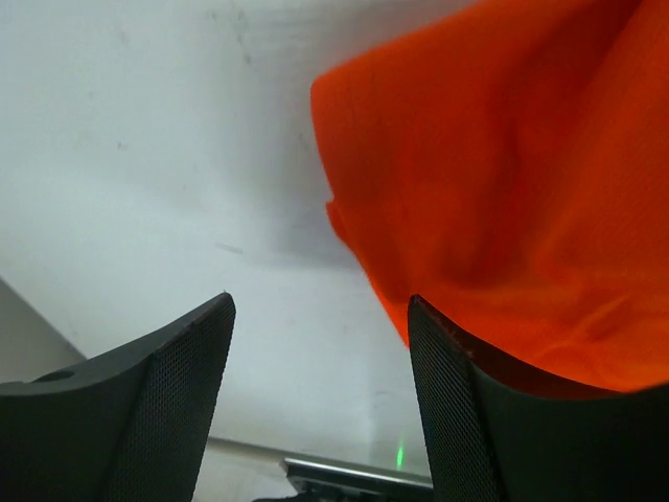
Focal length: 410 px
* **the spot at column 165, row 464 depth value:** 9.1cm
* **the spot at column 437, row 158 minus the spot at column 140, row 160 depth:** -3.4cm
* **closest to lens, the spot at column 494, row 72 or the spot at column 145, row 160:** the spot at column 494, row 72
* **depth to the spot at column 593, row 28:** 9.5cm
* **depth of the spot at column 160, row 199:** 17.1cm
